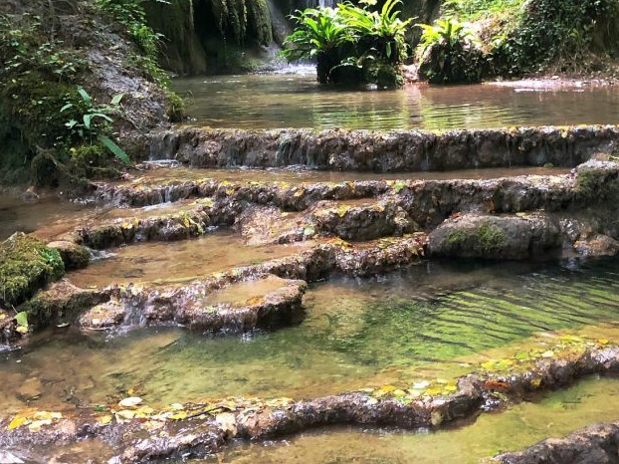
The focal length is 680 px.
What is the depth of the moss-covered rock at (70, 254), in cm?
547.3
